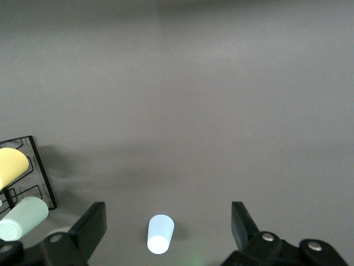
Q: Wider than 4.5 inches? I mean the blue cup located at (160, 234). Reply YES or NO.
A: NO
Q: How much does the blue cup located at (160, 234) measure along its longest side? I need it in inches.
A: 4.1 inches
